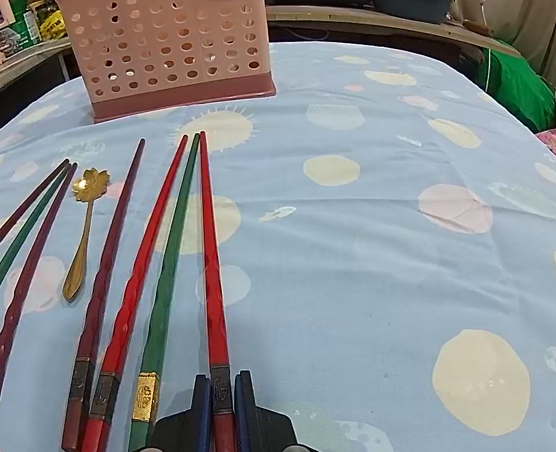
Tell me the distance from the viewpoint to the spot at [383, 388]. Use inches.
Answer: Roughly 4.6 inches from the viewpoint.
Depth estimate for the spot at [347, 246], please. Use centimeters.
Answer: I'd say 17.3 centimeters.
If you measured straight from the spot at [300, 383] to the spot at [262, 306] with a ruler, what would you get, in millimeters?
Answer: It comes to 38 millimeters.
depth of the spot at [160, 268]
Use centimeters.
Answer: Depth: 16.6 centimeters.
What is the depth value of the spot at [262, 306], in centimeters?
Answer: I'd say 14.8 centimeters.
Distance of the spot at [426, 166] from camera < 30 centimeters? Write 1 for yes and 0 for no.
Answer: 1
